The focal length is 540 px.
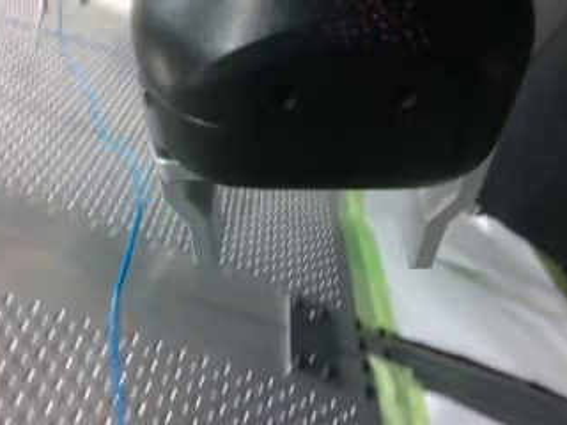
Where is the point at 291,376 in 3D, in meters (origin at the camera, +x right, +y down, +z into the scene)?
(0.007, 0.145, 0.472)

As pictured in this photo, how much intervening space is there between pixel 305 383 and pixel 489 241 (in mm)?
596

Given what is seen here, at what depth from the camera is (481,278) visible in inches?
31.91

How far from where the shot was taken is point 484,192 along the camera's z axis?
3.570 feet

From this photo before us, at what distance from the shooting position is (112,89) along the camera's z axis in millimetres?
777

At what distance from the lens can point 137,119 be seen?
73.5 cm

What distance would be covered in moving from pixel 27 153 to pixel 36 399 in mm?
302

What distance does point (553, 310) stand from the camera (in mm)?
834

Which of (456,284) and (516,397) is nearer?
(516,397)

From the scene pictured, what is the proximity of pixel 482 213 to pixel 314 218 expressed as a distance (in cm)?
50.0

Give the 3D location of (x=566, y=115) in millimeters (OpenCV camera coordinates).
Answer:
(497, -169, 966)

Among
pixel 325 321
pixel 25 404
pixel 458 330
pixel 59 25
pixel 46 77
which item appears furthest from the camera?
pixel 59 25

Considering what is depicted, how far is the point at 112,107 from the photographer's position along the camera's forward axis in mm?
733

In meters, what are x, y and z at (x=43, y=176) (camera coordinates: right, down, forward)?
(-0.246, -0.037, 0.551)

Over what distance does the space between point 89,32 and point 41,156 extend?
422 millimetres

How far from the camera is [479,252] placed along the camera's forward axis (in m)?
0.893

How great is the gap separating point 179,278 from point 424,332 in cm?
29.3

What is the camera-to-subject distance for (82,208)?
53.5cm

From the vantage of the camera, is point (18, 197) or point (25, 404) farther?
point (18, 197)

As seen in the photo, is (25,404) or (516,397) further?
(516,397)

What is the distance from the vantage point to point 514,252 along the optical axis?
961mm

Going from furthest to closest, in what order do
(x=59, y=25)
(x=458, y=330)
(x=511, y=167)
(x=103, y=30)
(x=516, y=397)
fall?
(x=511, y=167), (x=103, y=30), (x=59, y=25), (x=458, y=330), (x=516, y=397)

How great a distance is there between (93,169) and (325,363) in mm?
330
